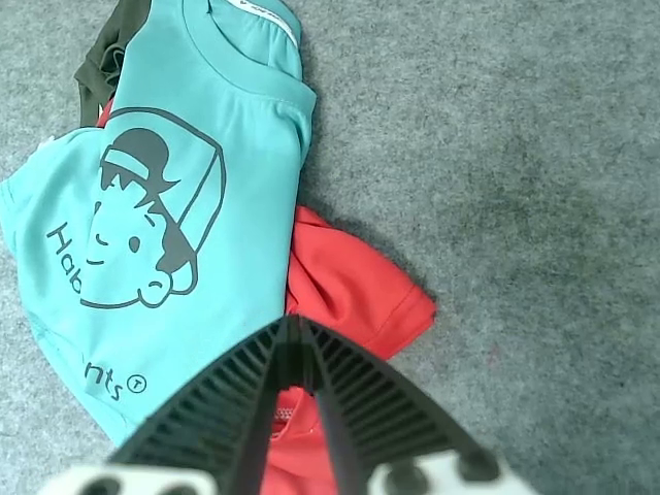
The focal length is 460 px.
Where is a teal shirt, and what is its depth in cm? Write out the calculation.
Pixel: (147, 224)
Opposite edges: (26, 309), (306, 86)
Apparent size = sqrt((306 - 26)**2 + (309 - 86)**2) = 358 px
Physical size ~ 23.9 cm
Depth = focal length * physical size / apparent size = 460 * 23.9 / 358 = 30.7 cm
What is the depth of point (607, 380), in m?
0.259
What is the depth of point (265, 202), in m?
0.270
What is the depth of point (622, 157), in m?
0.276
